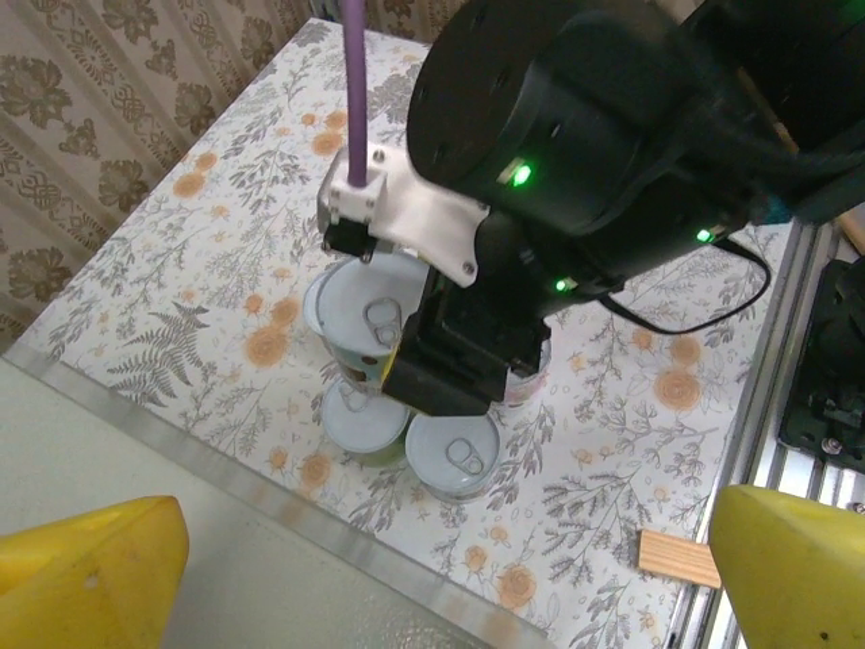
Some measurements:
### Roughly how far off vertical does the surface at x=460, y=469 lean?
approximately 85°

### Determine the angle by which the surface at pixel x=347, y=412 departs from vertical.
approximately 89°

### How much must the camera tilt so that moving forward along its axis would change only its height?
approximately 28°

